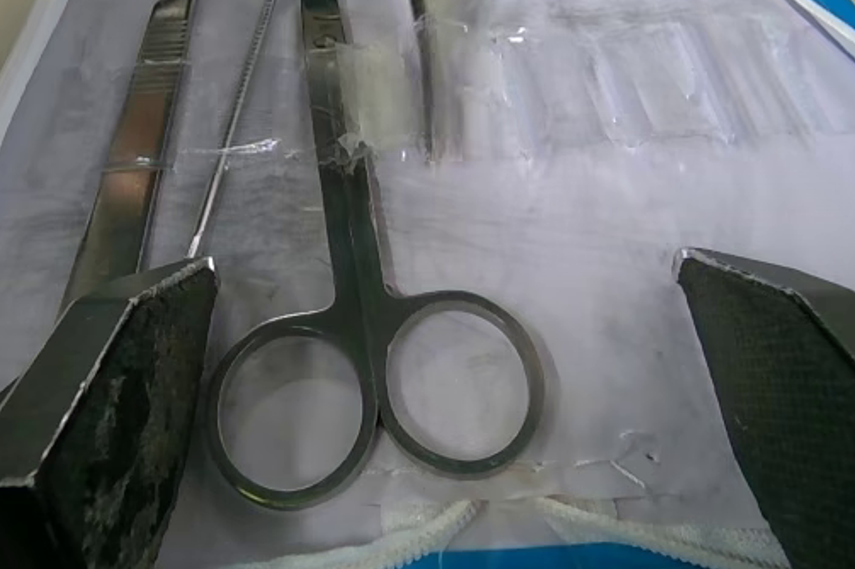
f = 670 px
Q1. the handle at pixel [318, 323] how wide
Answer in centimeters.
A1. 2.4 centimeters.

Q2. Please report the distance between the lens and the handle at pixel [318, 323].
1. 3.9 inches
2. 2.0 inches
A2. 1.

